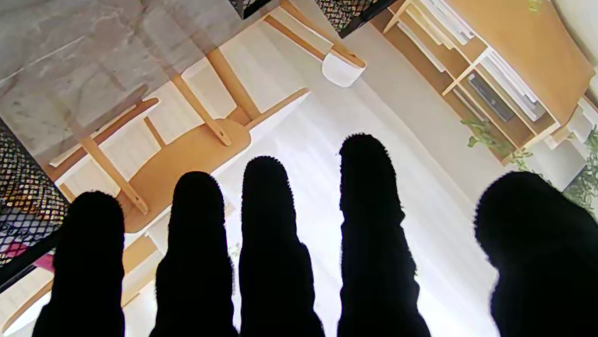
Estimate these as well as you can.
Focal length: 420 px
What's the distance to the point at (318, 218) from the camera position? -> Approximately 0.473 m.
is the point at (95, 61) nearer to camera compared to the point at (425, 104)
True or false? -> true
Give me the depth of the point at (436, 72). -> The camera is 0.534 m from the point at (436, 72).
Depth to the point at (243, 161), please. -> The point at (243, 161) sits about 0.474 m away.
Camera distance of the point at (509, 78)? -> It's 0.549 m away.
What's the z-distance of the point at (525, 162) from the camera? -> The depth is 0.524 m.
